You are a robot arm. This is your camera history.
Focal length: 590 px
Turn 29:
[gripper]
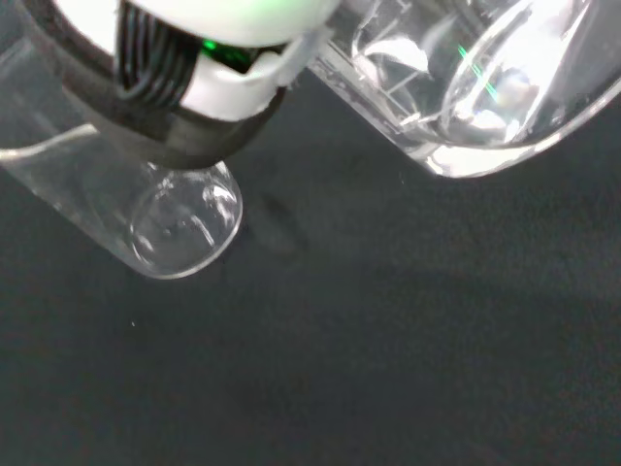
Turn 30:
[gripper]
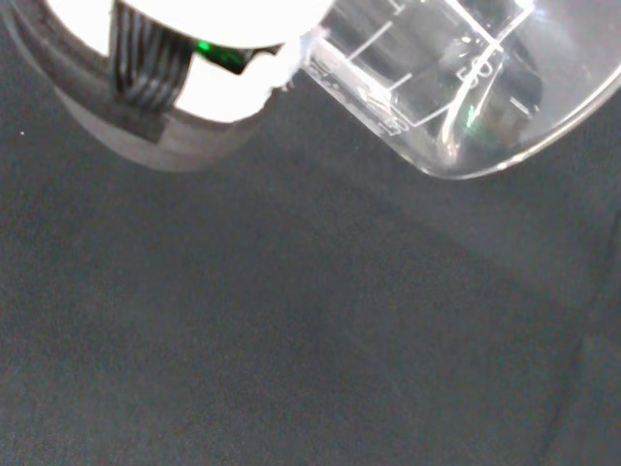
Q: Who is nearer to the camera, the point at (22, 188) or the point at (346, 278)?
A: the point at (22, 188)
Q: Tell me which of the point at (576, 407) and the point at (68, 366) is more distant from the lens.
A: the point at (576, 407)
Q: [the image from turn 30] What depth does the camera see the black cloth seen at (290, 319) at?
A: about 0.247 metres
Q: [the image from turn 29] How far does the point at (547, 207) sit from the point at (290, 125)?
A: about 0.131 metres
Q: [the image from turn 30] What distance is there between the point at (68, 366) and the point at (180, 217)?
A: about 0.069 metres
